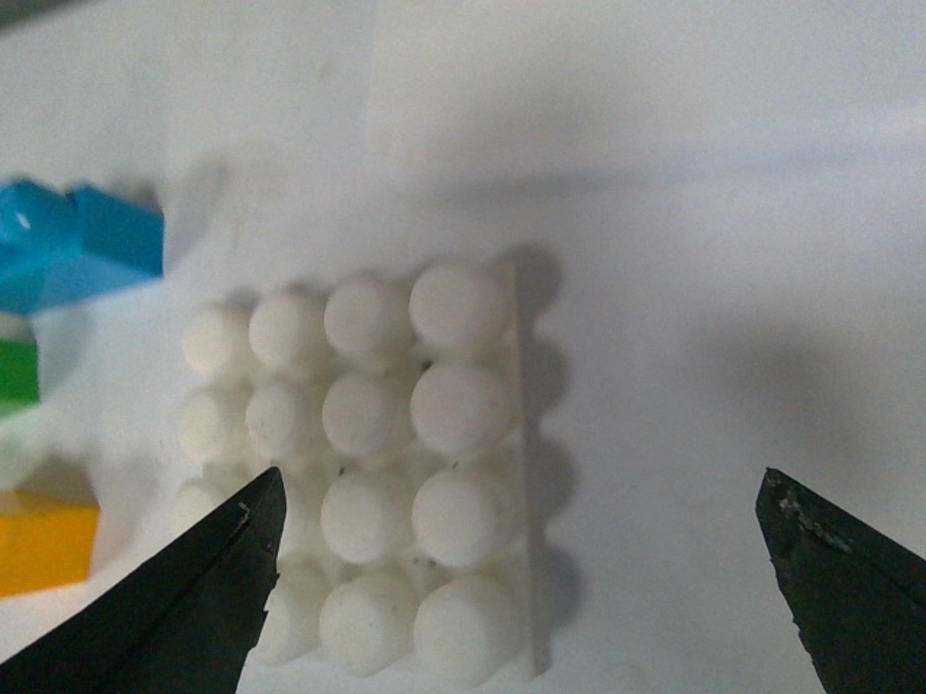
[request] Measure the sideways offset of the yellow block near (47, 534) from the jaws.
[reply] 16.2 centimetres left
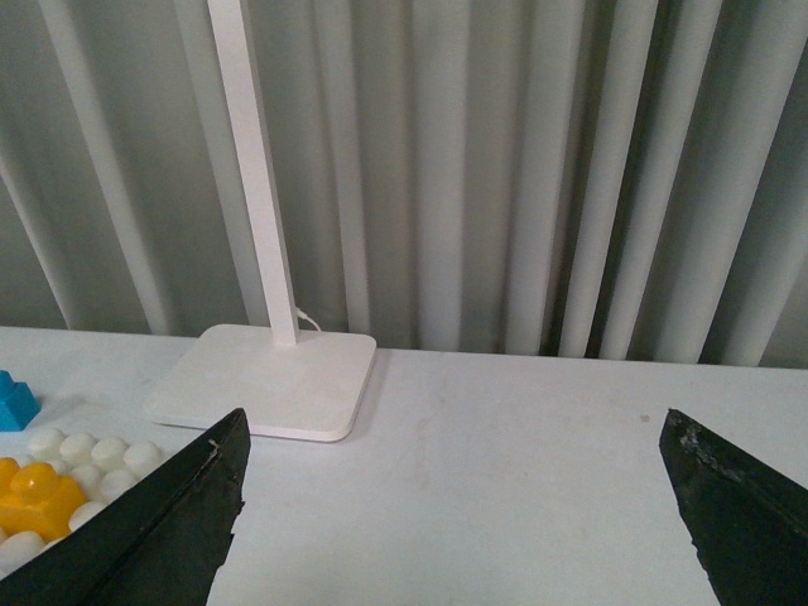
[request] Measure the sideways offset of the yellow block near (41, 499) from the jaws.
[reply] 25.7 centimetres left
